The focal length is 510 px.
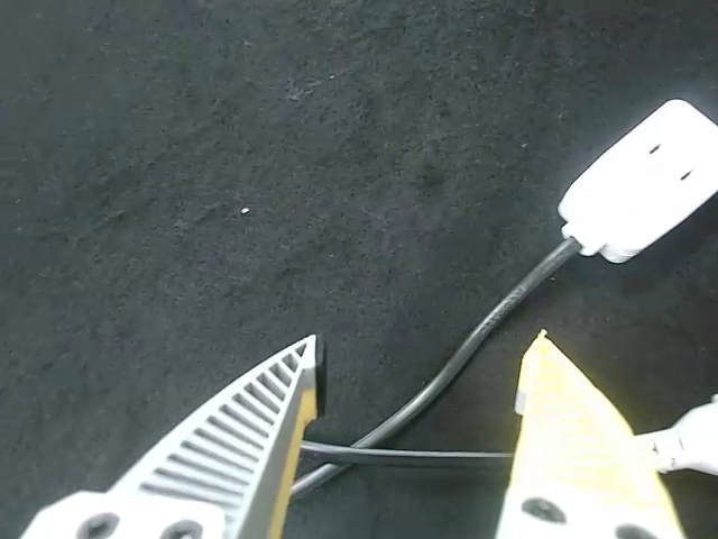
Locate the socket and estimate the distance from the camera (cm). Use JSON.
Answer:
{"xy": [645, 179], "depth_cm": 15.5}

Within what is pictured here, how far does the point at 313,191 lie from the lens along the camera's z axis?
18.5 cm

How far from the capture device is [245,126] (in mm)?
195

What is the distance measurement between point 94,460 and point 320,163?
4.95 inches

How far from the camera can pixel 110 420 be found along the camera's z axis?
170 millimetres

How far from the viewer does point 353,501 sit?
15.6 centimetres

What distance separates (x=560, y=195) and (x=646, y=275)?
0.122ft

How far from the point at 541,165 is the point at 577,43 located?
5.2 cm

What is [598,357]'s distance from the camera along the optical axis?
0.160 metres

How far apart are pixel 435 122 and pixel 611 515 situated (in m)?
0.145

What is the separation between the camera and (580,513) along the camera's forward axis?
0.236 ft

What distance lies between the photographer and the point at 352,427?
0.529 feet

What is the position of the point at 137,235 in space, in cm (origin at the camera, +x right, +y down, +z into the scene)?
(-7.6, -1.0, 18.7)

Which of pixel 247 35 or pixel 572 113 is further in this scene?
pixel 247 35

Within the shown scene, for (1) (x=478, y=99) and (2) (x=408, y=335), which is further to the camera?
(1) (x=478, y=99)

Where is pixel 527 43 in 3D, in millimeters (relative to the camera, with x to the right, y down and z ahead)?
(68, -83, 193)

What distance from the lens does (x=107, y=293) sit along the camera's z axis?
18.2 centimetres

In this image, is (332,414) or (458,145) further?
(458,145)

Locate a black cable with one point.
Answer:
(449, 375)
